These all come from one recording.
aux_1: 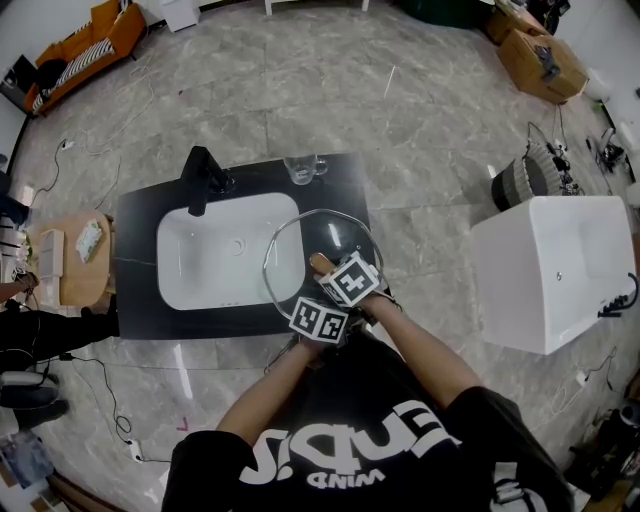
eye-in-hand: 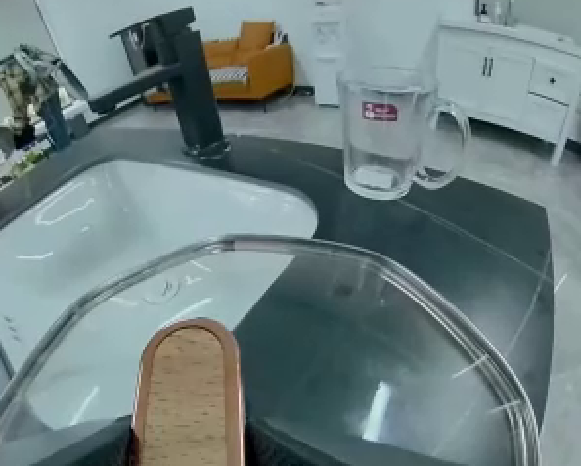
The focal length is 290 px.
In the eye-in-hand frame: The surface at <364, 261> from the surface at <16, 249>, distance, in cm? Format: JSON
{"value_cm": 45}
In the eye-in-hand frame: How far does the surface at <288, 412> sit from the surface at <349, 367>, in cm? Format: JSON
{"value_cm": 4}
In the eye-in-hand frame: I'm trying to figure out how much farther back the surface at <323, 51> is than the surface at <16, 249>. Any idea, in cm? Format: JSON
{"value_cm": 224}
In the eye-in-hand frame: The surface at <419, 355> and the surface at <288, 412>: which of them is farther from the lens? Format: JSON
{"value": "surface at <419, 355>"}
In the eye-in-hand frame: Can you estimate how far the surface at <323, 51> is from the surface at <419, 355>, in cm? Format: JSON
{"value_cm": 290}
